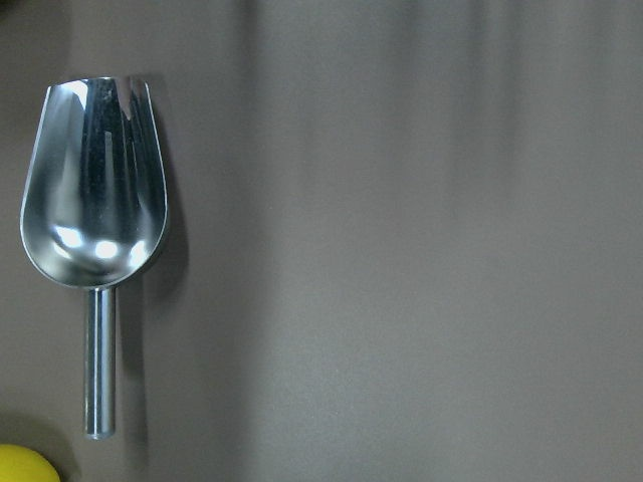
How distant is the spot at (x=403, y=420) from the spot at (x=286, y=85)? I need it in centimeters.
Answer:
~25.3 centimeters.
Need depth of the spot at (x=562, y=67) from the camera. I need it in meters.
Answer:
~0.310 meters.
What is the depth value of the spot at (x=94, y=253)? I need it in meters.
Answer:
~0.310 meters.
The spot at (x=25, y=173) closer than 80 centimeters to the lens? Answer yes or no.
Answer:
Yes.
